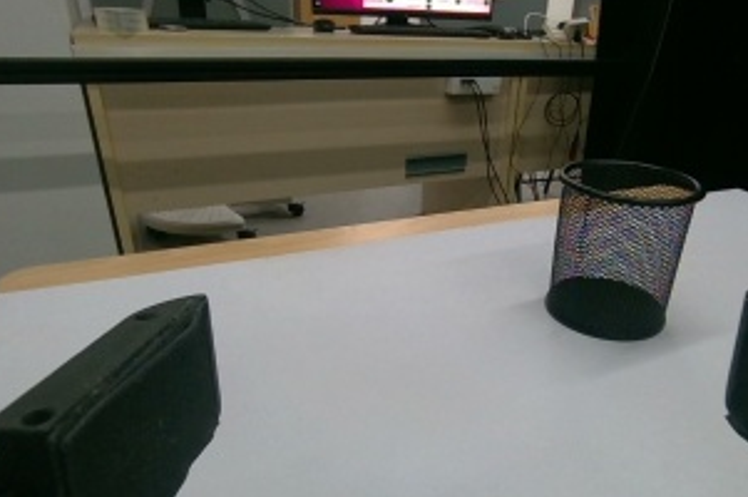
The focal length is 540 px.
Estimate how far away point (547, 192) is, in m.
1.876
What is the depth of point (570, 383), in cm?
31.0
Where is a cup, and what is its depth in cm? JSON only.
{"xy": [629, 200], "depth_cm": 31.1}
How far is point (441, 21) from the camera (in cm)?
178.3
